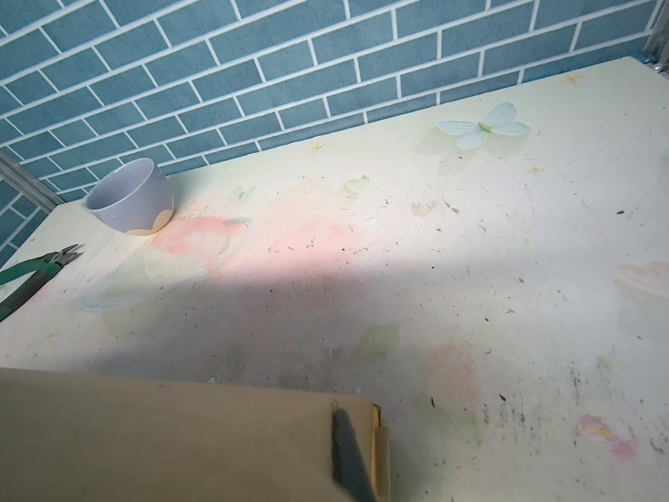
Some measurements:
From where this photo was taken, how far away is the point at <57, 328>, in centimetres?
38.7 centimeters
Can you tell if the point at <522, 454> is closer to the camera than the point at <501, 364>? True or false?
True
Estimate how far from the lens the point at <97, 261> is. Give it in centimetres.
46.5 centimeters
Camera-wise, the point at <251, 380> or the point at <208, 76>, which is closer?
The point at <251, 380>
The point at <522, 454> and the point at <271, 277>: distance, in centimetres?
26.9 centimeters
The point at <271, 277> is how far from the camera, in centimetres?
33.9 centimeters
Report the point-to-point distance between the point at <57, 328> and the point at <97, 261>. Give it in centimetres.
11.7 centimeters
